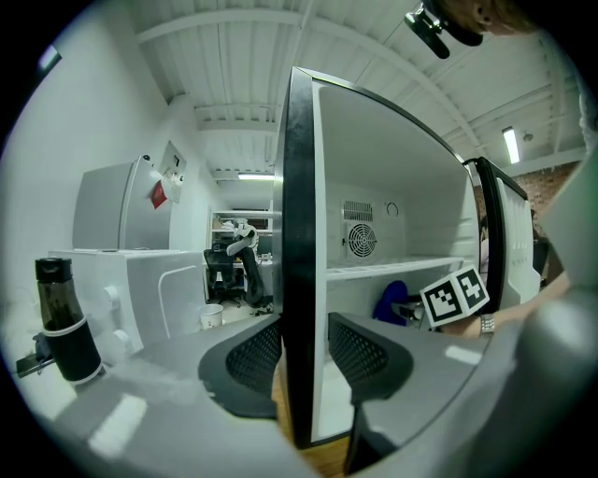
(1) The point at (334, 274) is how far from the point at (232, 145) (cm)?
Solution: ~317.1 centimetres
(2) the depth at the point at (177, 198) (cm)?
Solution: ~137.9 centimetres
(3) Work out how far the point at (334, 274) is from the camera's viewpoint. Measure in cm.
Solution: ~13.2 centimetres
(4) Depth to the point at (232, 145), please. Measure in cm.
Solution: ~222.6 centimetres
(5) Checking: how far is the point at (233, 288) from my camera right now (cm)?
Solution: ~251.9 centimetres
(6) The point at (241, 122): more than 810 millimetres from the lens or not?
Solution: Yes
